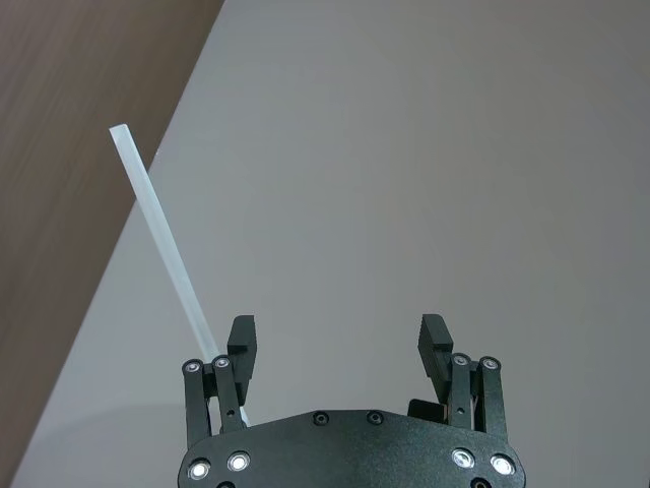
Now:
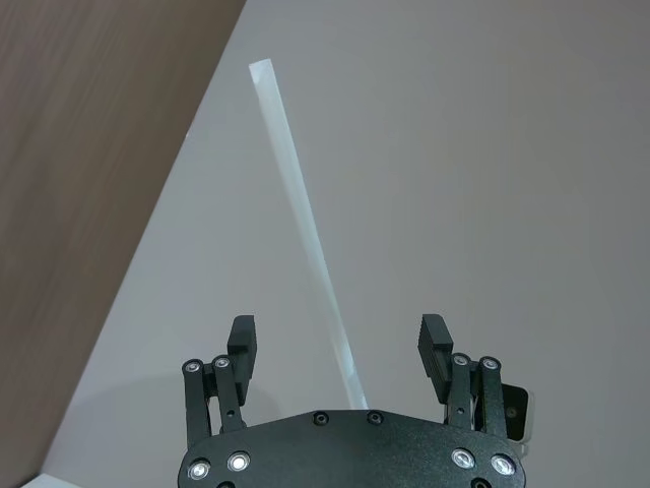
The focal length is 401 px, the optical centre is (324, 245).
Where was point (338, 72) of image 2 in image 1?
[296, 102]
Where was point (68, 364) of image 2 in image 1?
[28, 398]
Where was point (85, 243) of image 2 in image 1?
[43, 276]
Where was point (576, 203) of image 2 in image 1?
[528, 220]
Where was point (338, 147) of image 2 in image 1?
[298, 174]
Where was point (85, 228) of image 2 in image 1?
[42, 261]
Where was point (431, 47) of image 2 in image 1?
[384, 76]
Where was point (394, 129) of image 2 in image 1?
[352, 155]
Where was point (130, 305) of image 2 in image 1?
[95, 335]
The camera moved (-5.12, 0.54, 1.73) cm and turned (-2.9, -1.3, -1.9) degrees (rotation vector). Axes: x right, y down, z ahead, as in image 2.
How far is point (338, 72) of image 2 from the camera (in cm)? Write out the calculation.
In image 1: (296, 102)
Lens distortion: small
Corrected for the turn = (296, 102) rotated by (2.9, 1.3, 1.9) degrees = (310, 78)
Shift in x = 310 - 338 = -28 px
Pixels from centre = 310 - 324 = -14 px
Depth = (focal length × move right - pixels from centre × move ahead) / shift = (401 × (-5.12) - (-14) × 1.73) / (-28) = (-2053.12 - (-24.22)) / (-28) = -2028.9 / (-28) = 72.5 cm
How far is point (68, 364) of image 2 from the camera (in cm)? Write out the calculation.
In image 1: (28, 398)
Lens distortion: small
Corrected for the turn = (28, 398) rotated by (2.9, 1.3, 1.9) degrees = (42, 364)
Shift in x = 42 - 68 = -26 px
Pixels from centre = 42 - 324 = -282 px
Depth = (focal length × move right - pixels from centre × move ahead) / shift = (401 × (-5.12) - (-282) × 1.73) / (-26) = (-2053.12 - (-487.86)) / (-26) = -1565.26 / (-26) = 60.2 cm
